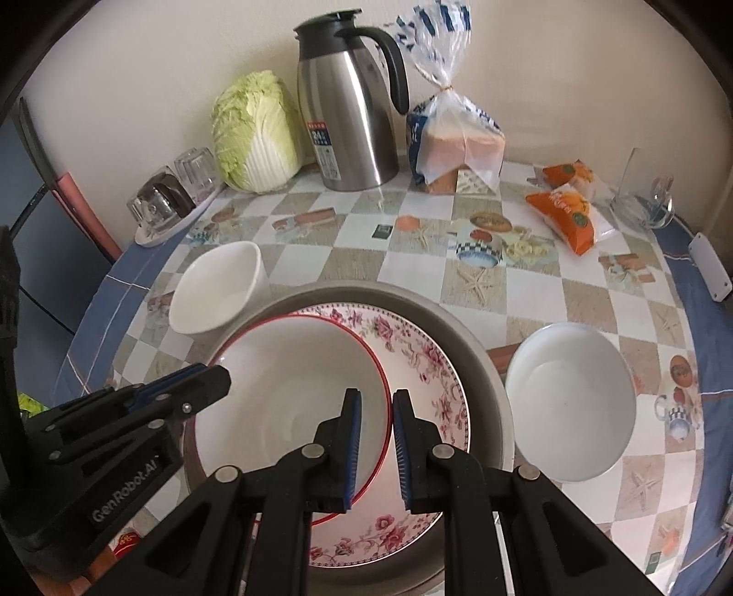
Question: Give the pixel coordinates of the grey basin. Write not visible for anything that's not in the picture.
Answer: 458,329

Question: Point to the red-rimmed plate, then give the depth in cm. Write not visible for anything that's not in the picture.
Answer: 293,390, 15.9 cm

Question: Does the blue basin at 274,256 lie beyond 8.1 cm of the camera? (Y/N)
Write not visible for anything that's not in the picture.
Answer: not visible

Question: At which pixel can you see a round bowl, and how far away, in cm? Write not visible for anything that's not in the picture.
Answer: 570,402, 18.9 cm

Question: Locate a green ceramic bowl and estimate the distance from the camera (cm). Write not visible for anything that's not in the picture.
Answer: not visible

